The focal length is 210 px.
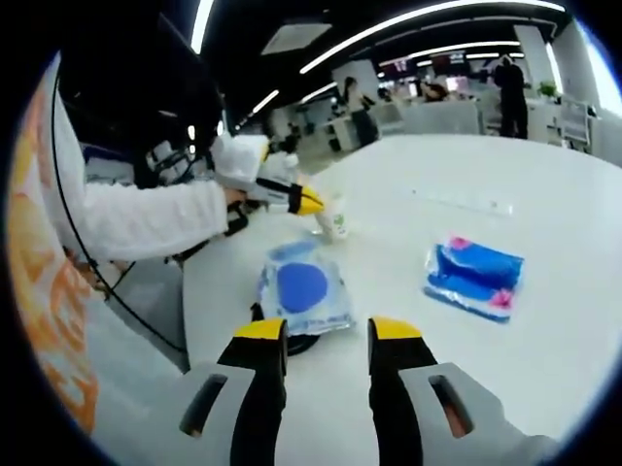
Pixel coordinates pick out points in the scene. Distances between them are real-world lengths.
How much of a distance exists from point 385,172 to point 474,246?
42.2cm

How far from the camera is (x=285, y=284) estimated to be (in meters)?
0.30

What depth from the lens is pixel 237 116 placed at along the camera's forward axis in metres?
4.17

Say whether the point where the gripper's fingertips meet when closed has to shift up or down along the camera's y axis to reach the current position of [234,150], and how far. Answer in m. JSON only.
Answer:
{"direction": "up", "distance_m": 0.152}

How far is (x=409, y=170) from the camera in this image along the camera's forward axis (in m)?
0.56

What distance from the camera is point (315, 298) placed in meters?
0.27

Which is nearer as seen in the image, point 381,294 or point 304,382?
point 304,382

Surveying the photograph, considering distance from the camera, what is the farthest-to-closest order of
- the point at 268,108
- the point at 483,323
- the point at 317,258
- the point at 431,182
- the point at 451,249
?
the point at 268,108
the point at 431,182
the point at 317,258
the point at 451,249
the point at 483,323

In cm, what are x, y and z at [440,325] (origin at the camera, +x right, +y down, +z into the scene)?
(13.5, 11.3, 18.7)

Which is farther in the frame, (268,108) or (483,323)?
(268,108)

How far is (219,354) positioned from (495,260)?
1.416 feet

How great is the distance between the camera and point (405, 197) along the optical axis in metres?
0.45

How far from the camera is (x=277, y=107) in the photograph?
4.21 m

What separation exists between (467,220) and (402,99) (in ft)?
9.31

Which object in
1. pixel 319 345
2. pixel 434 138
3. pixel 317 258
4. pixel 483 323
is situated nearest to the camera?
pixel 483 323

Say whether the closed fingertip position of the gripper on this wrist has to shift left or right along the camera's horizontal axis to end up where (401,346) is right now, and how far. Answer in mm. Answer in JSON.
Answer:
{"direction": "right", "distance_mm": 23}

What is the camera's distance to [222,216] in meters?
0.30

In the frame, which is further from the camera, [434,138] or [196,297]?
[434,138]

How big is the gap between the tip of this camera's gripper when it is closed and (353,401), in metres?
0.13

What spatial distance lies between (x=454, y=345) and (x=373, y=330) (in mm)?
154

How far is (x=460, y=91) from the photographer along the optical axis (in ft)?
6.63

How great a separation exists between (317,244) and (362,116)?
3444 mm

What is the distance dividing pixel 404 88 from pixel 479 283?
374.8 centimetres

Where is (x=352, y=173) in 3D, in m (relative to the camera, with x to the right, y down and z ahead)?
(0.106, -0.190, 0.710)

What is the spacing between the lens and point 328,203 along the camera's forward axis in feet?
1.20

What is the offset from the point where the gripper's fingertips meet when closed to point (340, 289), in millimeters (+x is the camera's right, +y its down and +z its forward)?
(14, 32, 148)

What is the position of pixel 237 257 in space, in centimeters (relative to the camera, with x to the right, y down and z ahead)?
(-21.9, 8.1, 49.7)
